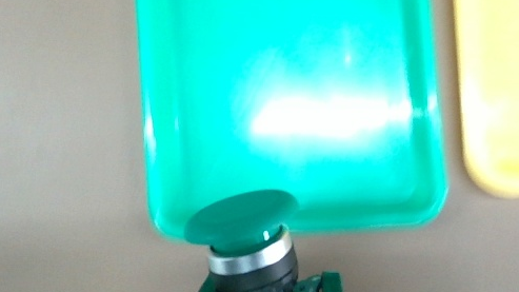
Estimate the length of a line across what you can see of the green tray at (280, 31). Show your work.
Physical size ≈ 24.7 cm
Edge pixels: (141, 71), (432, 51)
Apparent size = sqrt((432 - 141)^2 + (71 - 51)^2) = 292 px
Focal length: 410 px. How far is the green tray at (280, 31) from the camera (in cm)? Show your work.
Distance from the camera = focal length * physical size / apparent size = 410 * 24.7 / 292 = 34.7 cm
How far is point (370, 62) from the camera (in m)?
0.356
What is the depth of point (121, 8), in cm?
38.0
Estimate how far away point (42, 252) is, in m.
0.382
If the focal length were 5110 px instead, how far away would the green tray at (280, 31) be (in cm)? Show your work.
Distance from the camera = focal length * physical size / apparent size = 5110 * 24.7 / 292 = 432.2 cm
